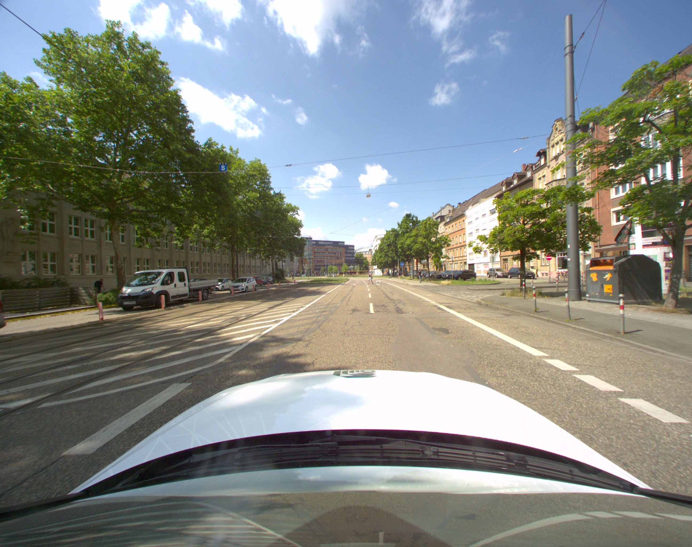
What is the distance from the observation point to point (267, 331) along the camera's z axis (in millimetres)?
7141

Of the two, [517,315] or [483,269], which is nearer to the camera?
[517,315]

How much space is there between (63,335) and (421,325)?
10494 millimetres

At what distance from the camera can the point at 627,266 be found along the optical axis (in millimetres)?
9257

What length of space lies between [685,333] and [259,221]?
31328 mm

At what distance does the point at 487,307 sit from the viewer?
37.8ft

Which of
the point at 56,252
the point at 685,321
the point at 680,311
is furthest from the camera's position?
the point at 56,252

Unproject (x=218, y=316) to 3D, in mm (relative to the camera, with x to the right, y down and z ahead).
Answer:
(-5291, 1760, 10376)

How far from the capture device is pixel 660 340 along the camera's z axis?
17.6 feet

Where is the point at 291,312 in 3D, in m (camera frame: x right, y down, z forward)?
(-2.47, 1.67, 10.72)

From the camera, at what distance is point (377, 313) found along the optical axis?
393 inches

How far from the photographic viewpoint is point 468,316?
362 inches

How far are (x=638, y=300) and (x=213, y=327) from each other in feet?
47.8

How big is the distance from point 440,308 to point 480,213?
51671 mm

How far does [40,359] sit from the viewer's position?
5151 millimetres

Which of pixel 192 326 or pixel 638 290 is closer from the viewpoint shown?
pixel 192 326

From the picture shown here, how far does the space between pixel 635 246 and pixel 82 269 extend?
40584mm

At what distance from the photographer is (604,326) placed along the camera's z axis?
6635mm

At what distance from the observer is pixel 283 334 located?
672 centimetres

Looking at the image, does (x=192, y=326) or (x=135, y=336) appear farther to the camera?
(x=192, y=326)

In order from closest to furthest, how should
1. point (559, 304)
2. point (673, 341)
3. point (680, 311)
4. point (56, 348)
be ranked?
1. point (673, 341)
2. point (56, 348)
3. point (680, 311)
4. point (559, 304)

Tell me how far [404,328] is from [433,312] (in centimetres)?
331

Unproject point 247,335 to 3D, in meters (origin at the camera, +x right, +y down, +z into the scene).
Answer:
(-2.70, 1.63, 6.73)
